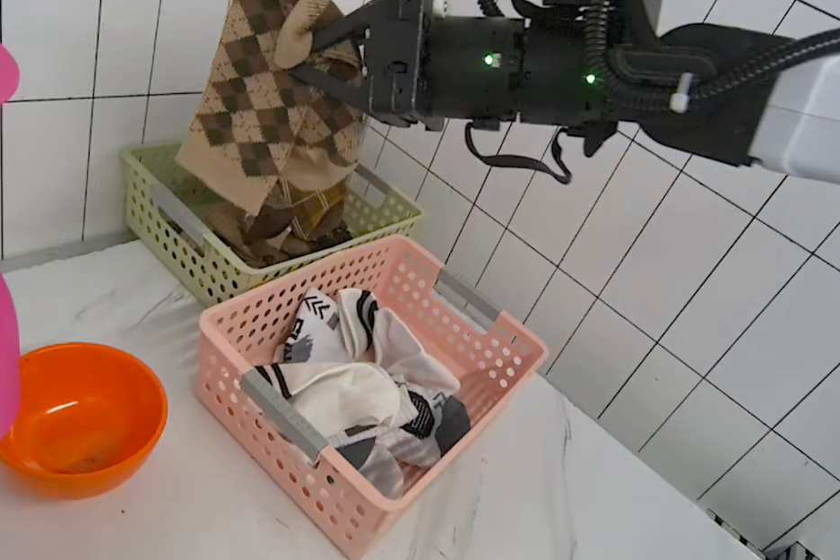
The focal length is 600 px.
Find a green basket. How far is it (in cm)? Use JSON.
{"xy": [168, 199], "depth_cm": 57.0}
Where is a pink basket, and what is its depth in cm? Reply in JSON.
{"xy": [491, 352], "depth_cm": 64.0}
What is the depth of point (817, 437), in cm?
62.2
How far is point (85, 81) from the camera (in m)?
0.550
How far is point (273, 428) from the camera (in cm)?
45.5
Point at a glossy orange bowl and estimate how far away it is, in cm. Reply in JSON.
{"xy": [90, 419], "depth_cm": 43.9}
